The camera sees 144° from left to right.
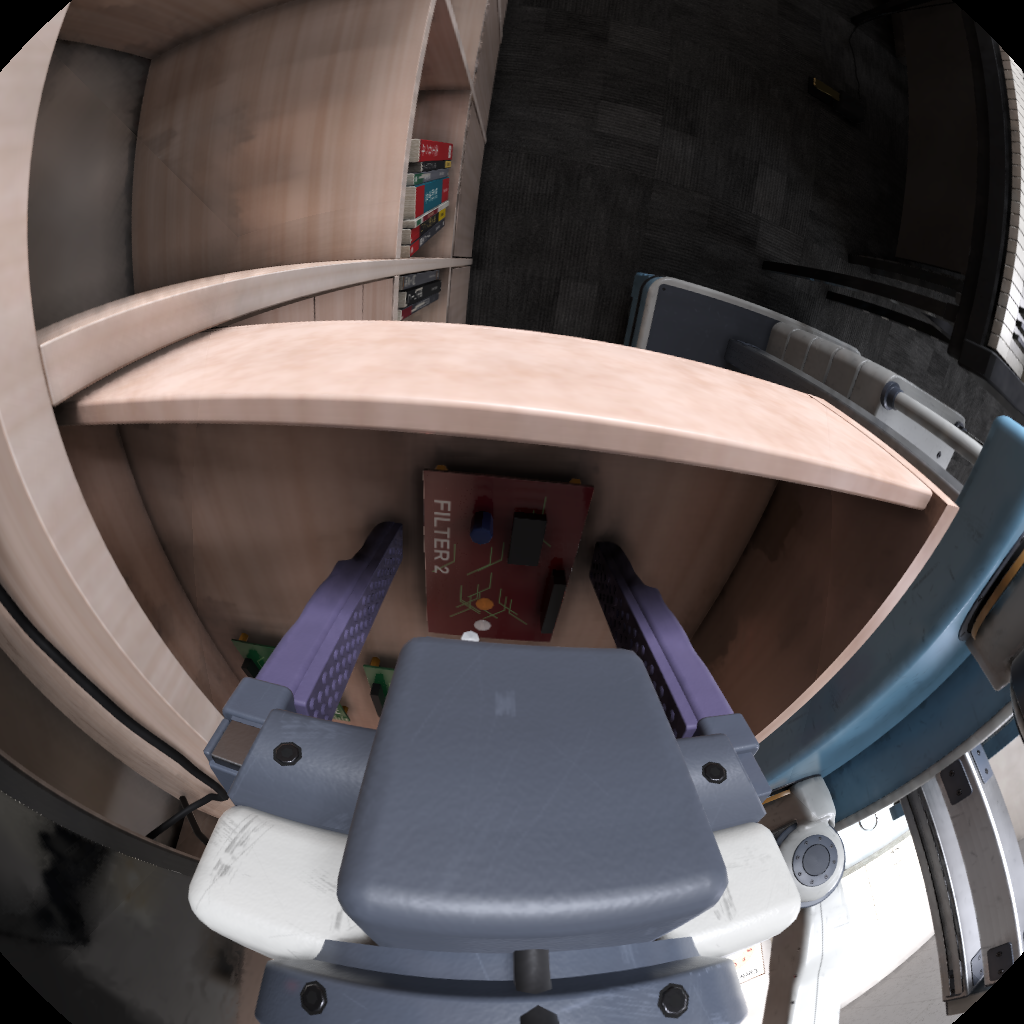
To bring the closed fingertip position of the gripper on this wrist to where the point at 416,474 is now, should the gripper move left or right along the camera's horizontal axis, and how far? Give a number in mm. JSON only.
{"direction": "left", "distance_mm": 30}

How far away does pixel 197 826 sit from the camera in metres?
0.254

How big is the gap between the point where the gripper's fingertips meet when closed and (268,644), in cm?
17.5

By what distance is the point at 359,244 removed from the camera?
29.6 cm

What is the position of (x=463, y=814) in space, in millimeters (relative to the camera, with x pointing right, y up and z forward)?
(-4, -24, 26)

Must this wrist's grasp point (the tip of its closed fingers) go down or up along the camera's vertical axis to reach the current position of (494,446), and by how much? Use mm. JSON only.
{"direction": "up", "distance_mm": 39}

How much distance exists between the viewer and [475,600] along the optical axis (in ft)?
0.574

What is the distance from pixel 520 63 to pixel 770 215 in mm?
785

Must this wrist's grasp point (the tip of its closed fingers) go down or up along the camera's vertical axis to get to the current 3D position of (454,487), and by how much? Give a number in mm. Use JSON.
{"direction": "up", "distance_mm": 25}

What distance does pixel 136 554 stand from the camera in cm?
15.1

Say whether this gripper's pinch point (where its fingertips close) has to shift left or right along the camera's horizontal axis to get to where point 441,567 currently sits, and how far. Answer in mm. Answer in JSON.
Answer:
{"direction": "left", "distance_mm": 23}

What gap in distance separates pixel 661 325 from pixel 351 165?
72.8 cm

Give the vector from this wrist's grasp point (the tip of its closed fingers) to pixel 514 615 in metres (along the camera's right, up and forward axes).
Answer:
(0.007, -0.031, 0.013)

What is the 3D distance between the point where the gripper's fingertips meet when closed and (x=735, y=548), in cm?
11.1

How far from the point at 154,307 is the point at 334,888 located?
0.465 ft

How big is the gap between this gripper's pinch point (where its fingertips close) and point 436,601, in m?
0.037

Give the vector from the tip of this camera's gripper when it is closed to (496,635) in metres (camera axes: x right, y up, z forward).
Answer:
(-0.002, -0.043, 0.022)

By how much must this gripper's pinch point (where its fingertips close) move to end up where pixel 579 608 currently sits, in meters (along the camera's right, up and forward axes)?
(0.038, -0.031, 0.024)

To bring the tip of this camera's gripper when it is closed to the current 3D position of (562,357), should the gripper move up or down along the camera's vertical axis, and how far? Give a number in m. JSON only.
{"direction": "up", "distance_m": 0.054}

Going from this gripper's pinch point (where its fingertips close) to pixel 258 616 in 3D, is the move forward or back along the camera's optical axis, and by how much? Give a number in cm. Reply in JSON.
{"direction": "forward", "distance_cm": 3.6}
